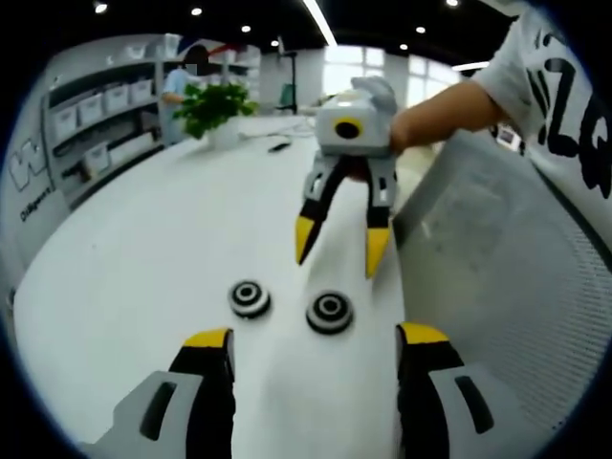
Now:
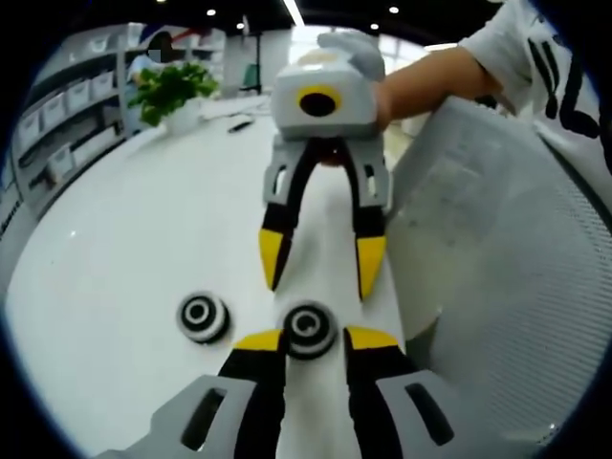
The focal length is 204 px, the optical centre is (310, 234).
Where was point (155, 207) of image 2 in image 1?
[204, 211]
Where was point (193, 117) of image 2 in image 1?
[234, 133]
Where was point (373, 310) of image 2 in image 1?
[384, 304]
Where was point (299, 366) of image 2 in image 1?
[321, 340]
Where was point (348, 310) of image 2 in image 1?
[364, 302]
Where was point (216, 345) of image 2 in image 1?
[257, 319]
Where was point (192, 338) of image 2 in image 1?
[238, 313]
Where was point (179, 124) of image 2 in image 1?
[221, 139]
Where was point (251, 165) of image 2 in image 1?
[290, 184]
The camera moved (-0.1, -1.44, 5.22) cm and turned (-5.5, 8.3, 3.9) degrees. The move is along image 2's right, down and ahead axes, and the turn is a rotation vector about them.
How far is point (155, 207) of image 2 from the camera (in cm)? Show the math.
In image 1: (204, 211)
Lens distortion: too large to triangulate
Depth ≈ 25.0 cm
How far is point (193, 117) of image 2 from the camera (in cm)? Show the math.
In image 1: (234, 133)
Lens distortion: too large to triangulate
Depth ≈ 57.4 cm
